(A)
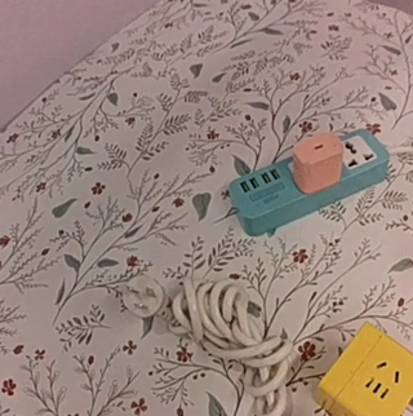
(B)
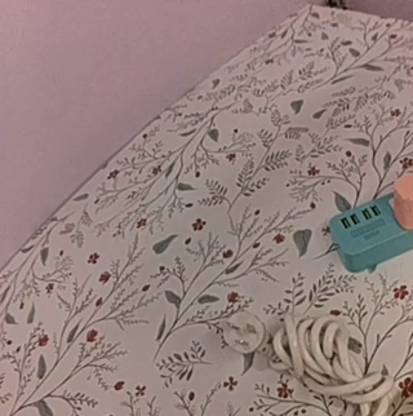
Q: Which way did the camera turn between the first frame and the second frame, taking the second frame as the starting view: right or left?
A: right
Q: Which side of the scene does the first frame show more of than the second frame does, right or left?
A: right
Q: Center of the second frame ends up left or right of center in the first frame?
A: left
